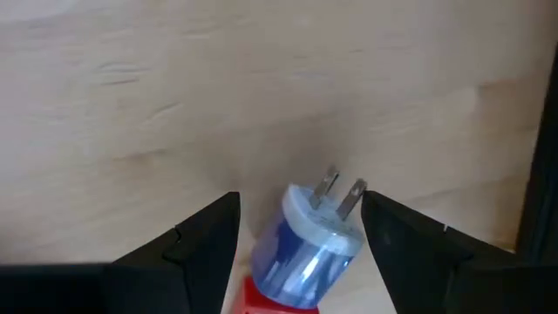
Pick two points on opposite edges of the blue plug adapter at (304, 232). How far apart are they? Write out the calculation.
Physical size ~ 3.1 cm
Endpoints: (275, 216), (351, 259)
Apparent size = sqrt((351 - 275)**2 + (259 - 216)**2) = 87 px
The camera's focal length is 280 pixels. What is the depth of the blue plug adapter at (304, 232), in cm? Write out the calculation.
Depth = focal length * physical size / apparent size = 280 * 3.1 / 87 = 10.0 cm
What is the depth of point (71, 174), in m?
0.102
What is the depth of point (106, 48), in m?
0.089
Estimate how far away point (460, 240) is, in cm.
6.7
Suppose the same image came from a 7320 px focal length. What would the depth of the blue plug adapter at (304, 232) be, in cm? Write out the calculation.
Depth = focal length * physical size / apparent size = 7320 * 3.1 / 87 = 260.8 cm
